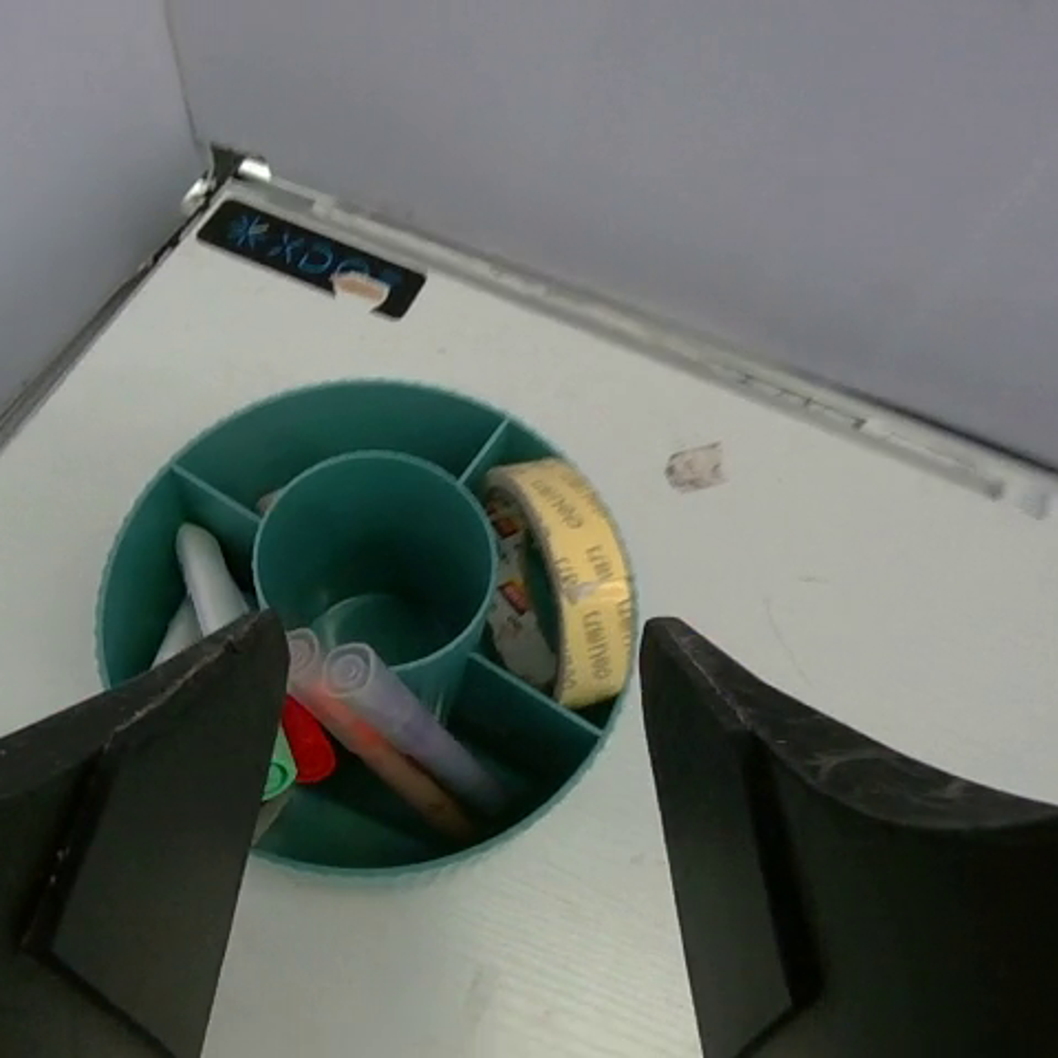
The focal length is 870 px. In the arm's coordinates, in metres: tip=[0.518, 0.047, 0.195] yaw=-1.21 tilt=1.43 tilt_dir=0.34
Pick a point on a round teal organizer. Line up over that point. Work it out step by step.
Round teal organizer: pixel (378, 463)
Where the gripper would land: (421, 768)
Gap right in the picture ~ -0.018 m
Gap up in the picture ~ 0.075 m
Picture right, in the arm's axes = (cos(yaw), sin(yaw)) = (cos(-1.21), sin(-1.21)) = (0.353, -0.936)
Picture up, in the arm's axes = (-sin(yaw), cos(yaw)) = (0.936, 0.353)
Move = gap right * picture right + gap up * picture up = -0.018 * (0.353, -0.936) + 0.075 * (0.936, 0.353) = (0.064, 0.043) m
Goal = tip + move = (0.518, 0.047) + (0.064, 0.043) = (0.582, 0.090) m
Distance to move = sqrt(0.064**2 + 0.043**2) = 0.077 m
Lined up before moving (within 0.02 m)? 0.077 >= 0.02, so no
